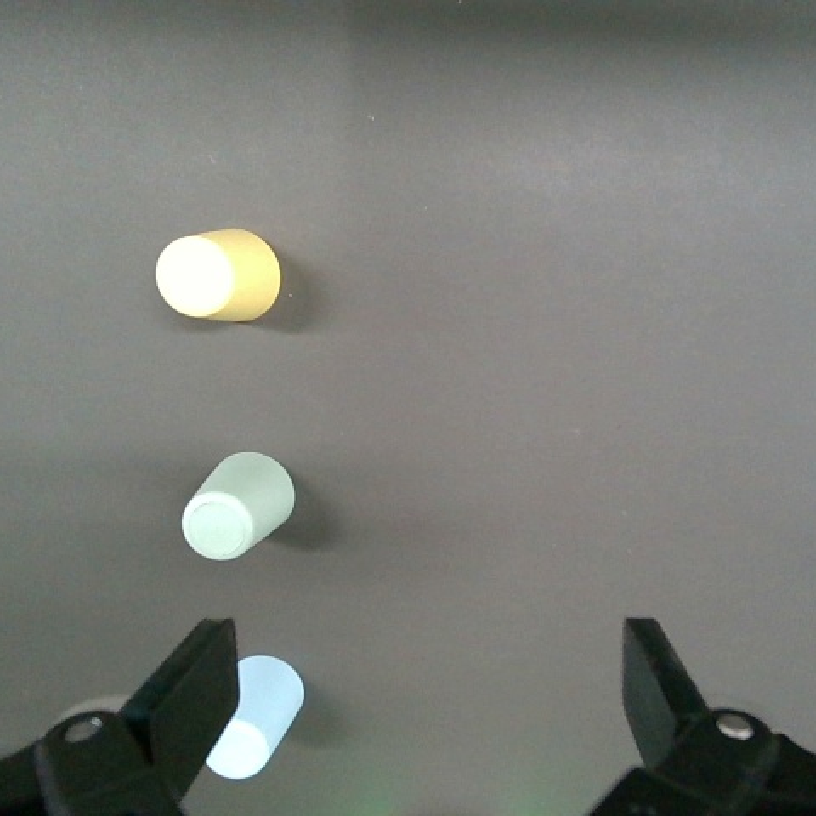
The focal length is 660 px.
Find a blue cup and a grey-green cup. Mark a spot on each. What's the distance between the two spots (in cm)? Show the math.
Blue cup: at (255, 716), depth ≈ 55.2 cm
Grey-green cup: at (238, 505), depth ≈ 50.4 cm
Gap across the image ≈ 18.5 cm
Depth gap = 55.2 − 50.4 = 4.8 cm
Straight-line distance = √(gap across the image² + depth gap²) = √(18.5² + 4.8²) = 19.1 cm
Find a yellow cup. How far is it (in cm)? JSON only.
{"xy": [218, 276], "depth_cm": 46.3}
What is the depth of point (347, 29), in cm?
50.5
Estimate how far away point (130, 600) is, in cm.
61.3
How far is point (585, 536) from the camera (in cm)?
59.4
